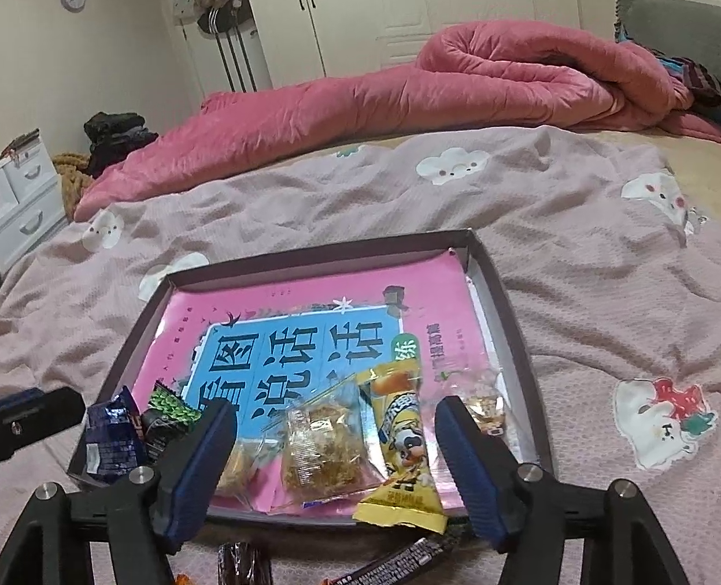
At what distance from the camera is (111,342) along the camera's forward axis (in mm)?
296

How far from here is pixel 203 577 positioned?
13.8 cm

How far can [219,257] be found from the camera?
0.379 m

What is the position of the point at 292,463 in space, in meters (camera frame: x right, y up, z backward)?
(-0.035, -0.090, -0.169)

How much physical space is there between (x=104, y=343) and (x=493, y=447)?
0.366 metres

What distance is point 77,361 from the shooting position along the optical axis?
28.2 centimetres

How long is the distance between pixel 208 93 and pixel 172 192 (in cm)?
294.6

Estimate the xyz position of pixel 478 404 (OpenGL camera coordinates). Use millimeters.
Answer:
(60, -56, -166)

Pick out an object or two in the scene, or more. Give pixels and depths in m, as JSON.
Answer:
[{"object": "bed", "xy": [632, 310], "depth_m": 0.220}, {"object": "small dark-wrapped sweet", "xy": [244, 565], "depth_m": 0.135}, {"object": "black snack bar", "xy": [391, 573], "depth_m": 0.117}, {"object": "shallow dark-rimmed tray", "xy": [507, 310], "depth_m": 0.223}]

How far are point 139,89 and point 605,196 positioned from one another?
299.8 cm

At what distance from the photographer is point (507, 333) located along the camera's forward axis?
0.721 ft

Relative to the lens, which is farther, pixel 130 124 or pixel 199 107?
pixel 199 107

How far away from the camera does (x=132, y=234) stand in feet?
1.569

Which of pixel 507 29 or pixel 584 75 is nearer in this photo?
pixel 584 75

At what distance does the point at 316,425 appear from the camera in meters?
0.181

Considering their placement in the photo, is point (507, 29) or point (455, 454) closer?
point (455, 454)

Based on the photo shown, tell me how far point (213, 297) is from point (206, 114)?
0.884 metres

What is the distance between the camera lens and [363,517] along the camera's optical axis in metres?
0.132
